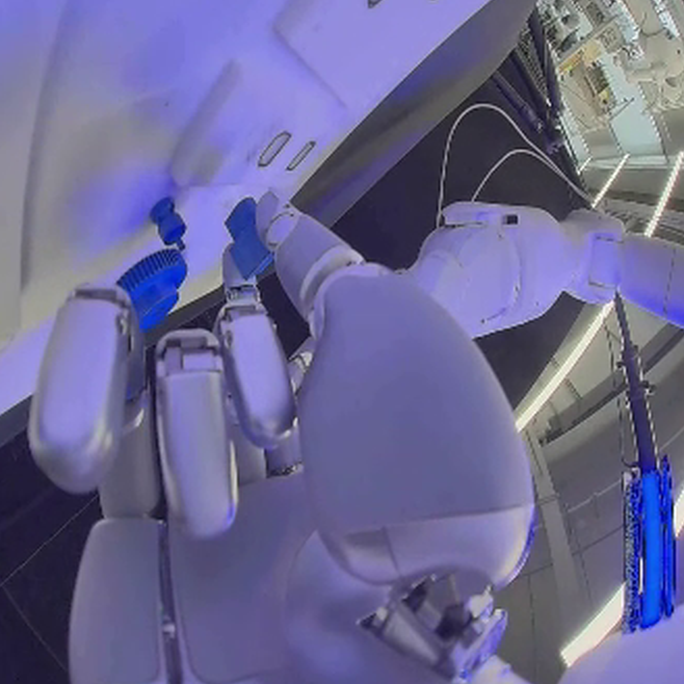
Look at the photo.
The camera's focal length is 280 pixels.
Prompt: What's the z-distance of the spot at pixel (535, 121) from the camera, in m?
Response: 0.498 metres

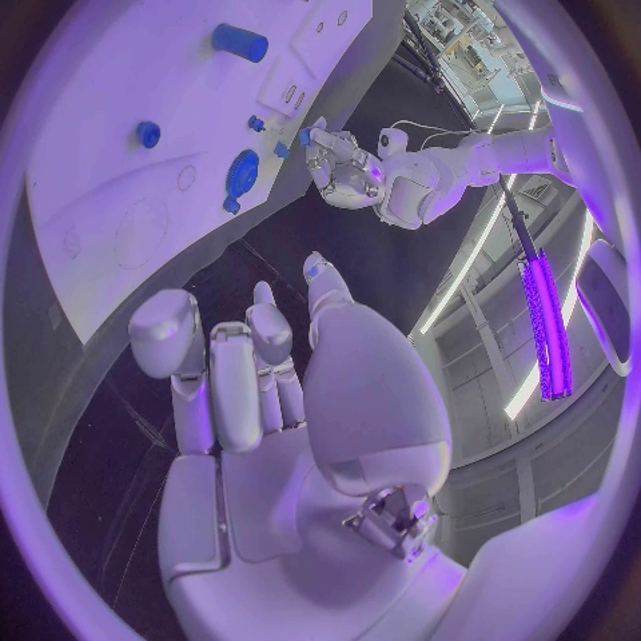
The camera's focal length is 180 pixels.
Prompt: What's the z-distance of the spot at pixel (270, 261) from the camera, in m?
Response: 1.044 metres

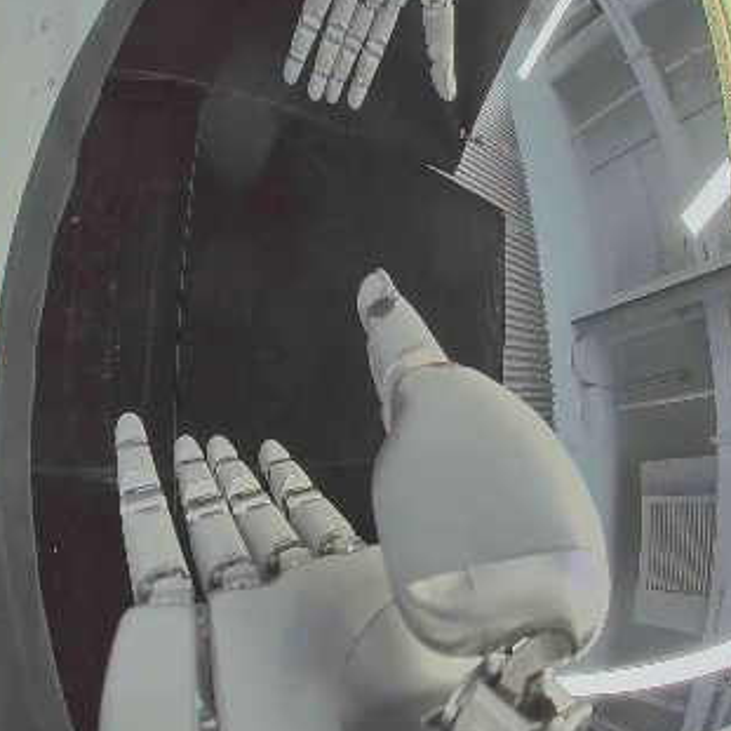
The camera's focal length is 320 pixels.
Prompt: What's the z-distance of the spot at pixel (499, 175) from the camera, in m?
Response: 1.265 metres

